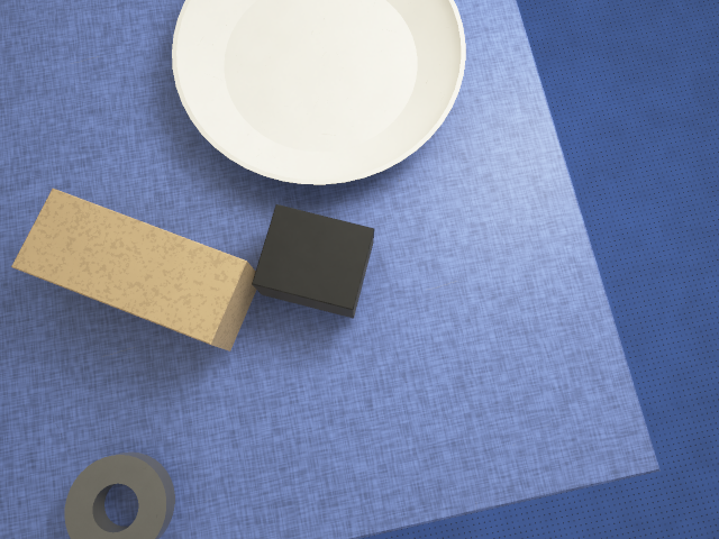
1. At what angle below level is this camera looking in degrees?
about 78°
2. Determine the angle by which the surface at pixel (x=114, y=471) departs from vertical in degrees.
about 90°
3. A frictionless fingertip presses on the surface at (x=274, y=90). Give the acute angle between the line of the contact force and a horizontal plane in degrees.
about 90°
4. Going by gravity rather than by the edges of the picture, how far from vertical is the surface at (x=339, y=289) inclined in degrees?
about 90°
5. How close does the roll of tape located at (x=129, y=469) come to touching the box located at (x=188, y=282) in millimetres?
about 92 millimetres
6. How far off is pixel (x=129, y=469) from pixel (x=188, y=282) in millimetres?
about 141 millimetres
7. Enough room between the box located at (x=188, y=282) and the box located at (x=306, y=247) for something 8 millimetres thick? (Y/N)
N
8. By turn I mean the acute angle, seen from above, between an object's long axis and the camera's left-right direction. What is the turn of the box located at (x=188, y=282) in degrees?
about 21°
